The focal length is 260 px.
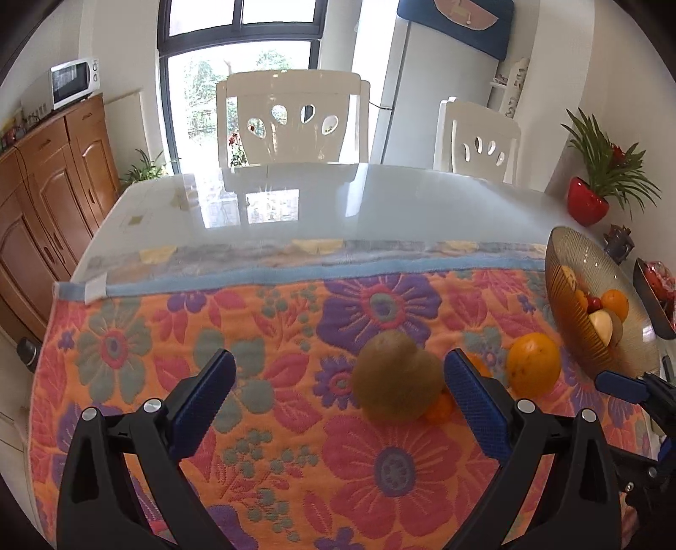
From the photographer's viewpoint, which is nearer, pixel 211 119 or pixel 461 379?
pixel 461 379

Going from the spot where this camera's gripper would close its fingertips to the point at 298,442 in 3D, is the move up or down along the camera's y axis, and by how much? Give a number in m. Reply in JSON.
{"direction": "down", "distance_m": 0.072}

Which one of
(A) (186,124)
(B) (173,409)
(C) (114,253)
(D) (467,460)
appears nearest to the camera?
(B) (173,409)

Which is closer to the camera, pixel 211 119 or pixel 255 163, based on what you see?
pixel 255 163

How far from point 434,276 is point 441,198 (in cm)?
22.1

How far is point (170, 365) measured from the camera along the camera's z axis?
0.16 metres

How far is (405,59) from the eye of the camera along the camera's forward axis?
711 mm

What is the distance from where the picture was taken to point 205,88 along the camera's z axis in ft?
3.78

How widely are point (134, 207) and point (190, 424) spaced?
0.41 m

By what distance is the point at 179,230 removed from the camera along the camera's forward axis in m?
0.28

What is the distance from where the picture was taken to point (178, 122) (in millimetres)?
1253

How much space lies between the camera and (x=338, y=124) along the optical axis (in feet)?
1.83

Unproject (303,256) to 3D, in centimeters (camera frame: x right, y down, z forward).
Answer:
(-3.6, -2.4, 26.9)

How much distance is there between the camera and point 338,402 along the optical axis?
0.17m

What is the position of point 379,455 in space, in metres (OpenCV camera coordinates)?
(0.028, 0.118, 0.146)

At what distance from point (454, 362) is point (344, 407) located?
0.318ft

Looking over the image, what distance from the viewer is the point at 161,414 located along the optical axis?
0.06 meters

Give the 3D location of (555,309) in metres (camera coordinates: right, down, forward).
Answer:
(0.232, 0.031, 0.206)

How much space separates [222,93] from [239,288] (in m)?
0.50

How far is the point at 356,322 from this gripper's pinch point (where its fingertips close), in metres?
0.09

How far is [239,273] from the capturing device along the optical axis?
0.24 m

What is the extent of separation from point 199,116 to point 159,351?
1768mm

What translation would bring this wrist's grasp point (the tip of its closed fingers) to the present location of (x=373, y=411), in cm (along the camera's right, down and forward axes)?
(2.2, 4.8, 1.8)

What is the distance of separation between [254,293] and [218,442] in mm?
127

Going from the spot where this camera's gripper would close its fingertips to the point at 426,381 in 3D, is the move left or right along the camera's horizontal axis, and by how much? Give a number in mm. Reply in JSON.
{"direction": "right", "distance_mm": 54}

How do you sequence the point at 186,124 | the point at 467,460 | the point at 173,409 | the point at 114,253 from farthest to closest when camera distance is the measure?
the point at 186,124
the point at 114,253
the point at 467,460
the point at 173,409
